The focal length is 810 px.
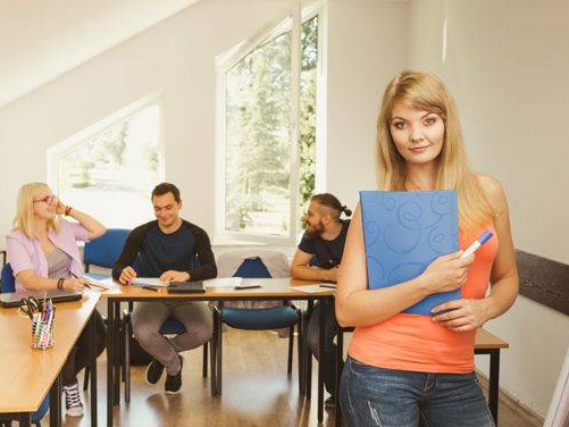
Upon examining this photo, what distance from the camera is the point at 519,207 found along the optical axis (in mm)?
4596

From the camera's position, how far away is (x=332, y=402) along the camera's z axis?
4.62 meters

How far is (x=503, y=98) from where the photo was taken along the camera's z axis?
15.9 ft

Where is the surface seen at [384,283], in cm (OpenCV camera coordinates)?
(19, 13, 150)

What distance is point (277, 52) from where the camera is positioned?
266 inches

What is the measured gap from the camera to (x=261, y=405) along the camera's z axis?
4722mm

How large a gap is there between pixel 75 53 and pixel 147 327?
2.25m

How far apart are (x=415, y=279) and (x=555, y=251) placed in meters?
2.90

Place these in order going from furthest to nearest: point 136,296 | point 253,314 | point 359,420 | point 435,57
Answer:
point 435,57, point 253,314, point 136,296, point 359,420

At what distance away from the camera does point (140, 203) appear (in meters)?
6.96

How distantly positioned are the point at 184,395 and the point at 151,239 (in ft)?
3.20

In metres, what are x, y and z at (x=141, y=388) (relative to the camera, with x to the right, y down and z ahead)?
(-0.89, 1.09, 5.05)

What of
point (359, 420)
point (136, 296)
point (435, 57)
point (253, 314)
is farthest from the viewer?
point (435, 57)

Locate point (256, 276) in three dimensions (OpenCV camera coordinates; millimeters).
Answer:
(-188, 418, 5369)

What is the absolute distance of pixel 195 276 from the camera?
480 cm

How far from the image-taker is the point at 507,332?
4777 millimetres

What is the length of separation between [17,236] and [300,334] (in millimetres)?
1827

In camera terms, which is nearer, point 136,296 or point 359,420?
point 359,420

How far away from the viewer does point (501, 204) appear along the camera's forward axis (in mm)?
1555

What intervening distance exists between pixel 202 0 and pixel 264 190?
1.63 meters

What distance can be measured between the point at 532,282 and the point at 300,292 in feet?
4.18
